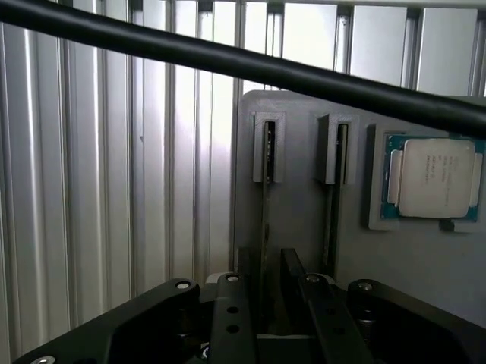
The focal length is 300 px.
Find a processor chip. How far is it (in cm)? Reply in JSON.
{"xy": [433, 174], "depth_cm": 15.6}
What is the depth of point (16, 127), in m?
0.179
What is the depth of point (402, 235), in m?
0.174
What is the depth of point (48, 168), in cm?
18.2
